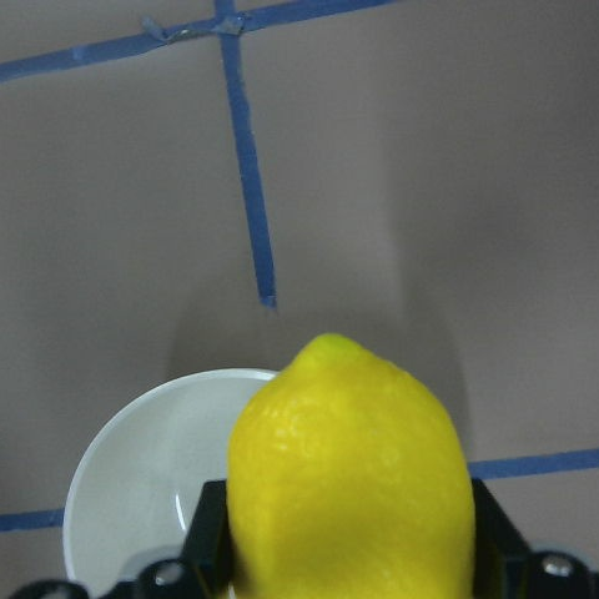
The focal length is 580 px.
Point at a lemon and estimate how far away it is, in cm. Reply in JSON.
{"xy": [351, 504], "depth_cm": 12.3}
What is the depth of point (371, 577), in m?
0.12
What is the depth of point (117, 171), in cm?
28.4
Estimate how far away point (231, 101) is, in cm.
27.6
